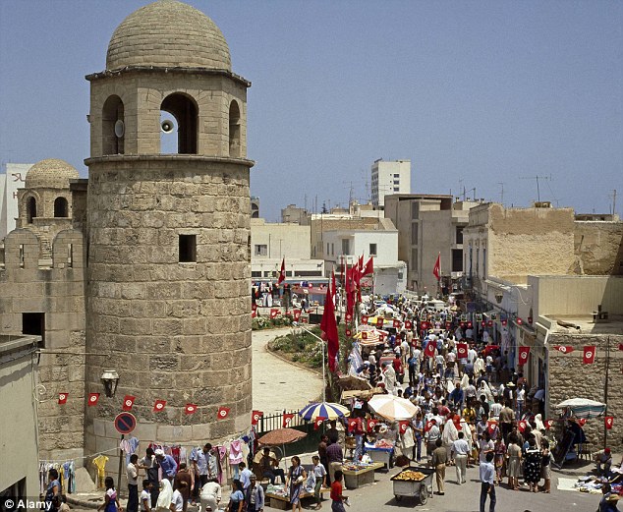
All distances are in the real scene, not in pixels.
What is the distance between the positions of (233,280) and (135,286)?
77.0 inches

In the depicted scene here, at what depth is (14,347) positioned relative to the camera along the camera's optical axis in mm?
12375

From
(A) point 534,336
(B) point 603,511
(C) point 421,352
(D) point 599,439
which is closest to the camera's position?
(B) point 603,511

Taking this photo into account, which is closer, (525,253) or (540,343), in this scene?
(540,343)

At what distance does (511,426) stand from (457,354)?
921 centimetres

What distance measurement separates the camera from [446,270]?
6750 cm

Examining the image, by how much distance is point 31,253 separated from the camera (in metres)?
16.9

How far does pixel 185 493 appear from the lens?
15.6 meters

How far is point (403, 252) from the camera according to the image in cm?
7438

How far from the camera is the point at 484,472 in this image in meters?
15.4

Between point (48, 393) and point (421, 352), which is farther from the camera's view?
point (421, 352)

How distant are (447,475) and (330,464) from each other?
9.67 feet

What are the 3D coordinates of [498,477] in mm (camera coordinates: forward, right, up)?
(17781, 3940, -4653)

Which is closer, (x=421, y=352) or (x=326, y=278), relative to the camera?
(x=421, y=352)

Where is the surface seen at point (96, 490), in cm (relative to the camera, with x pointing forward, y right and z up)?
(1703, -433, -473)

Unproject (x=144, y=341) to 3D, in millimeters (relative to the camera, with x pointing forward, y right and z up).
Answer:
(16562, -3265, -1676)

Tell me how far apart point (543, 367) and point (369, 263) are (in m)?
21.8

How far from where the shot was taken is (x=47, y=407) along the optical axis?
17219 mm

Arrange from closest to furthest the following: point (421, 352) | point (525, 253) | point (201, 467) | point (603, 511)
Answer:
point (603, 511) → point (201, 467) → point (421, 352) → point (525, 253)

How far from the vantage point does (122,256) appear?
16609 millimetres

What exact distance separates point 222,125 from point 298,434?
6.51m

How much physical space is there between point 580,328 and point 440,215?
45.6 m

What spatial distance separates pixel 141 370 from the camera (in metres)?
16.6
